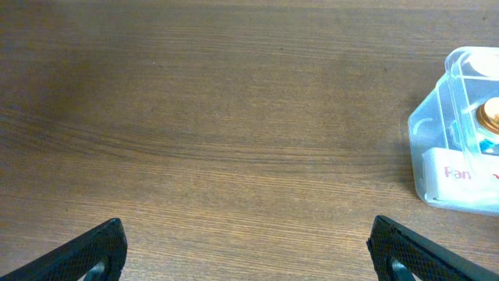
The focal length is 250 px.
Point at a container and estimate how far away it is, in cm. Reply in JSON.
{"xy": [472, 147], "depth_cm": 19.1}
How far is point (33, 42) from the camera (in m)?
0.42
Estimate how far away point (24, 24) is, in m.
0.44
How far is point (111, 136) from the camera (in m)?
0.33
